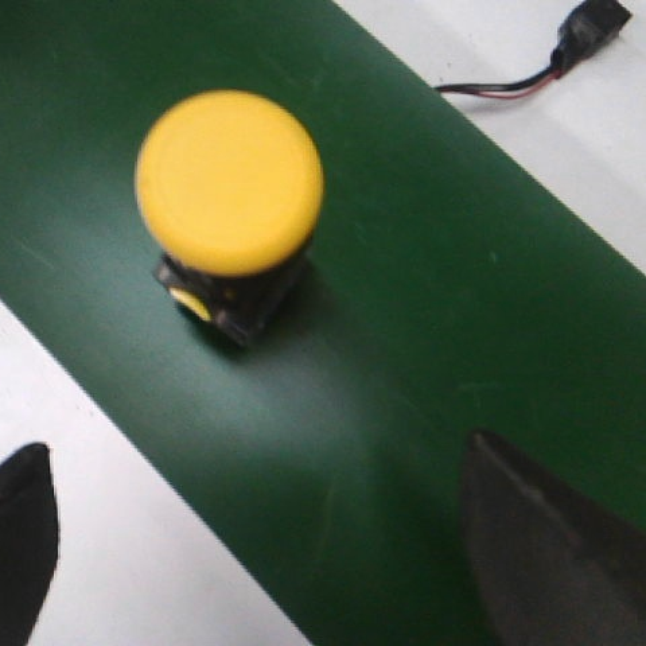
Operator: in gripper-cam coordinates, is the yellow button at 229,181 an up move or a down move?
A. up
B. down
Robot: A
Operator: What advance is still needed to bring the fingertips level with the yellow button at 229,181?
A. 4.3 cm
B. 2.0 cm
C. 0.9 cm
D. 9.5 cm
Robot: B
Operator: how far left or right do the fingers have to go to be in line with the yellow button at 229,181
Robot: left: 0.8 cm
